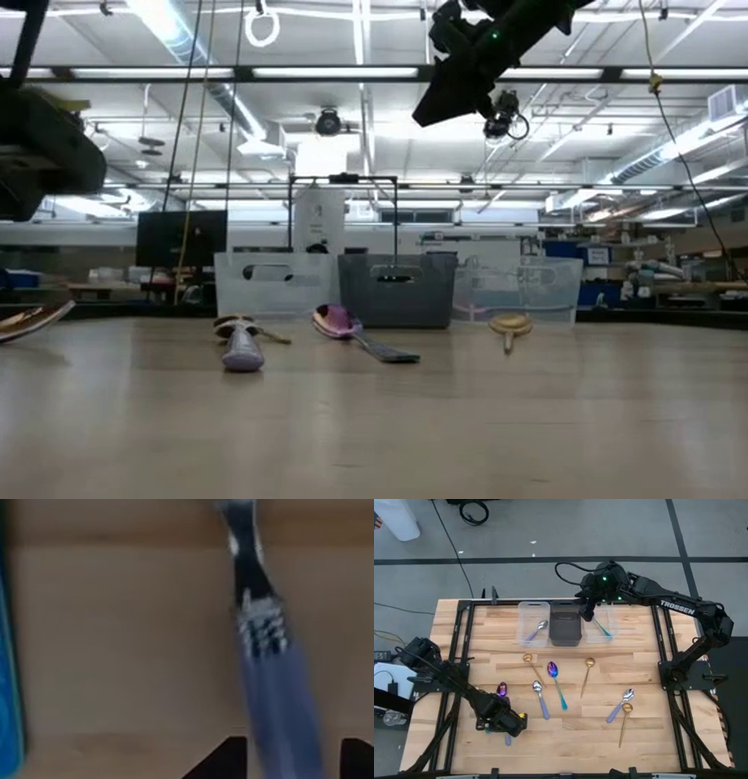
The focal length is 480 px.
Q: How far is the lavender-handled silver spoon at pixel column 260, row 601 from where the picture was taken? (in meters) Round it.
A: about 0.10 m
Q: Depth reading at the spot at column 133, row 694? (in meters) Round it.
A: about 0.12 m
Q: Under 0.069 m from the camera, the spot at column 179, row 584?
A: no
Q: In this picture, how far from the camera is the spot at column 295, row 687? (in meters) Round it.
A: about 0.11 m
Q: Please tell me the depth of the spot at column 39, row 645 as seen from the camera. (in meters) Round it.
A: about 0.11 m
Q: From the spot at column 39, row 645, how far is the lavender-handled silver spoon at pixel column 260, row 601? (in meters) Round it.
A: about 0.05 m
Q: What distance is the spot at column 215, row 672 from the camera at? (in meters) Round it.
A: about 0.11 m
